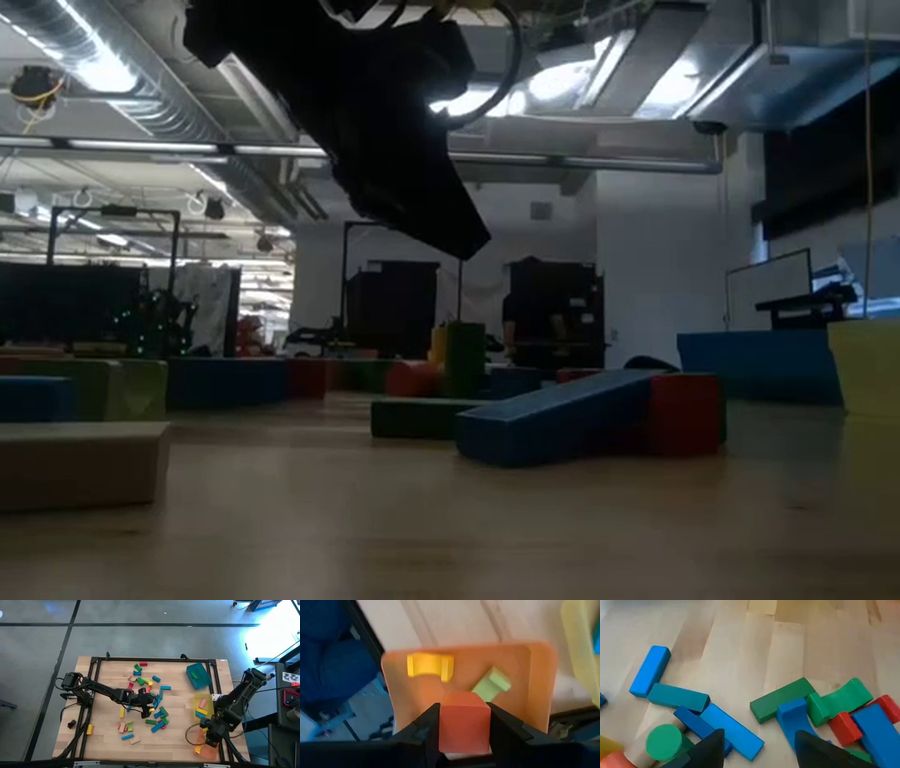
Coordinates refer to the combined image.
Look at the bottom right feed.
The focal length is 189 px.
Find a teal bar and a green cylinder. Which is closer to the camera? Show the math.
Teal bar: pixel (677, 696), depth ≈ 22.5 cm
Green cylinder: pixel (664, 742), depth ≈ 15.4 cm
Depths: 15.4 < 22.5
Closer: green cylinder
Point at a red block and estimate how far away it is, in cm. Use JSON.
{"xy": [844, 727], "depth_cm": 18.8}
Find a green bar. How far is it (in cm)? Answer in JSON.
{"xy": [782, 700], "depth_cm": 21.5}
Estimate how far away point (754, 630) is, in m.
0.286
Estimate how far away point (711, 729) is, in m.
0.196
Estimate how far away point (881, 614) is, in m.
0.288
